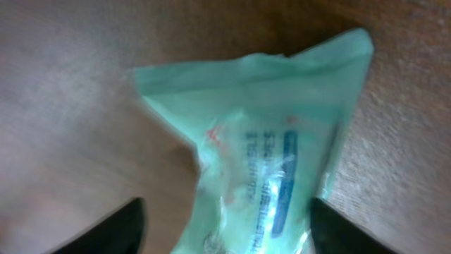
From the fingertips, how would one move along the gripper's axes to arrive at the green wipes packet seen at [258, 106]? (in centimeters) No need to be exact. Positive means right and up and forward. -> +1, +4, +2
